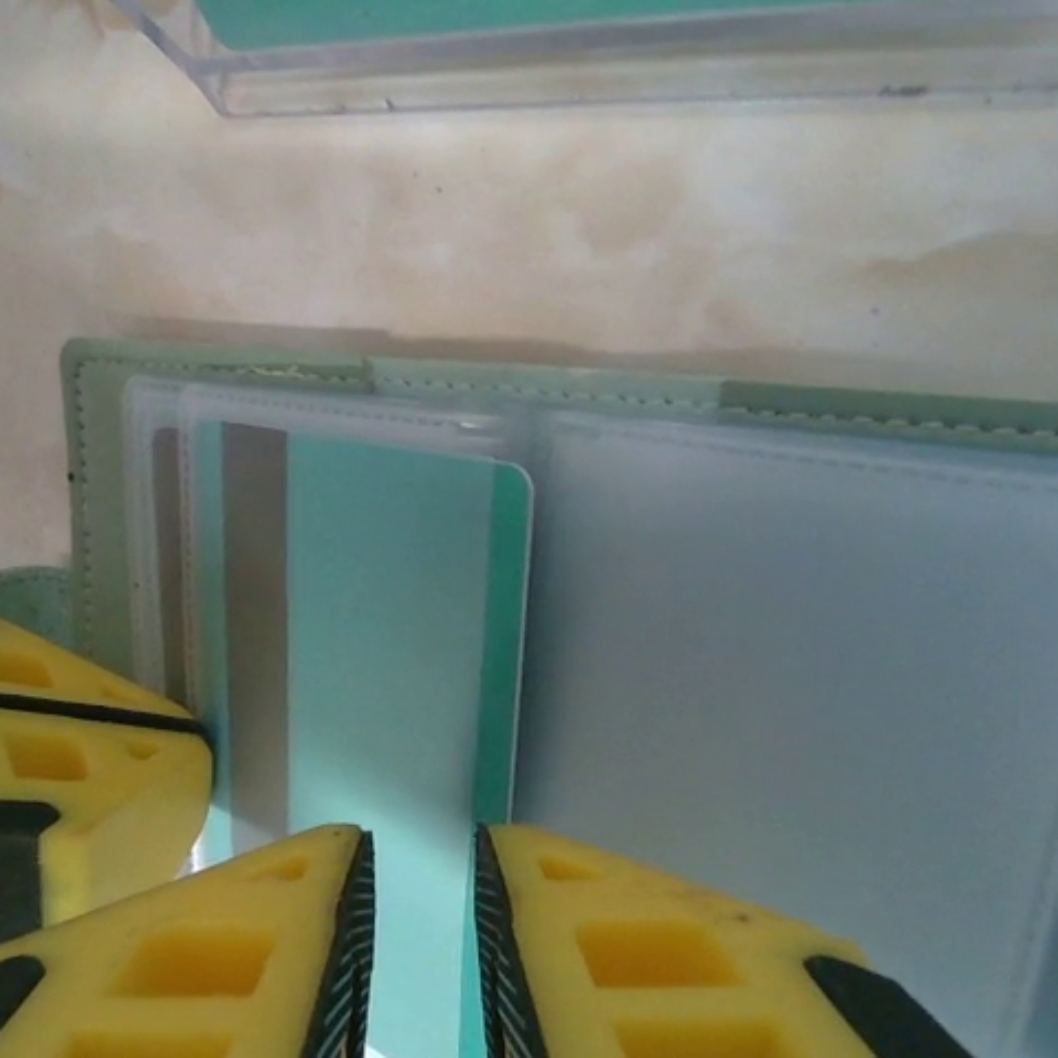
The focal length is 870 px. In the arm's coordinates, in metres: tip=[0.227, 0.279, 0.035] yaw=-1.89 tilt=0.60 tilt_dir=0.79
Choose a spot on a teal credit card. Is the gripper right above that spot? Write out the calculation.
Teal credit card: pixel (360, 571)
Spot straight below the gripper: (501, 797)
Error right in the image ≈ -0.020 m
Error up in the image ≈ 0.027 m
Image right, in the arm's axes = (cos(yaw), sin(yaw)) = (cos(-1.89), sin(-1.89)) = (-0.314, -0.949)
Image up, in the arm's axes = (-sin(yaw), cos(yaw)) = (0.949, -0.314)
Move = error right * image right + error up * image up = -0.020 * (-0.314, -0.949) + 0.027 * (0.949, -0.314) = (0.032, 0.011) m
Goal = tip + move = (0.227, 0.279) + (0.032, 0.011) = (0.259, 0.290) m
Distance to move = sqrt(0.032^2 + 0.011^2) = 0.034 m
Lined up (within 0.02 m)? 0.034 >= 0.02, so no
